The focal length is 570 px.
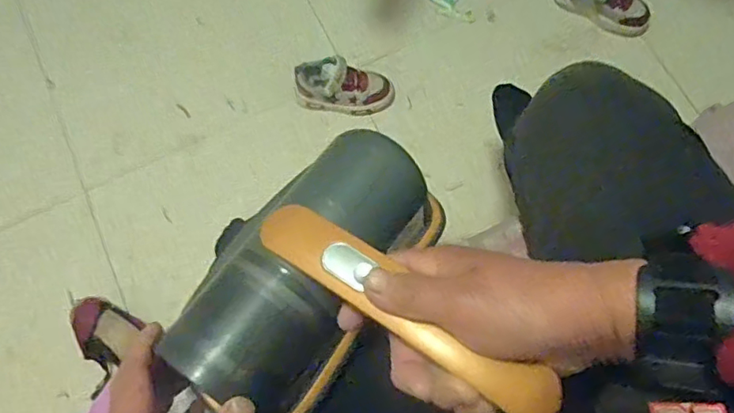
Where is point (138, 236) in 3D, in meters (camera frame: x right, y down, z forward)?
(-0.458, 0.060, 1.139)

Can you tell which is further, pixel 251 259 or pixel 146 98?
pixel 146 98

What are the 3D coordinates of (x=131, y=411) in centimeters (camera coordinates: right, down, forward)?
(-11.2, 9.7, 26.9)

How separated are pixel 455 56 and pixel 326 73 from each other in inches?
12.11

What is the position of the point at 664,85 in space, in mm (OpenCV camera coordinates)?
(652, -264, 1242)

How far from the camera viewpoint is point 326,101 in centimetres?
118.0

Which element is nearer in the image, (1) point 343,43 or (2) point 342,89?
(2) point 342,89

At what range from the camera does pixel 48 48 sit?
1.27 m

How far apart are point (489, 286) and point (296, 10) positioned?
1.19 metres

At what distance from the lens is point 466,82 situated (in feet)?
4.07

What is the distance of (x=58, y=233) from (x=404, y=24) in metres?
0.85

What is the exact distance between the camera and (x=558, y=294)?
0.24 m

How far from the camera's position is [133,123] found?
121.9cm

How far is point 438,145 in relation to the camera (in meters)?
1.19

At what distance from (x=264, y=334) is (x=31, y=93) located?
47.26 inches

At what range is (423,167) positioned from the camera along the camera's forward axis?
1180 millimetres

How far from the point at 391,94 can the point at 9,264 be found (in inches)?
32.87

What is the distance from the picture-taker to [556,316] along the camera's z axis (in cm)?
24.0

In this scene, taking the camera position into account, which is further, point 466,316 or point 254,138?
point 254,138

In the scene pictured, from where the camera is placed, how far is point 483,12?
128.6 centimetres

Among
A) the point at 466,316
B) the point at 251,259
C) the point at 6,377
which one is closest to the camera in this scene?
the point at 466,316

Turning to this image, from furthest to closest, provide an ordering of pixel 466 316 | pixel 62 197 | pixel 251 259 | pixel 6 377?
pixel 62 197 → pixel 6 377 → pixel 251 259 → pixel 466 316

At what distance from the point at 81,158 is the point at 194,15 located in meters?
0.40
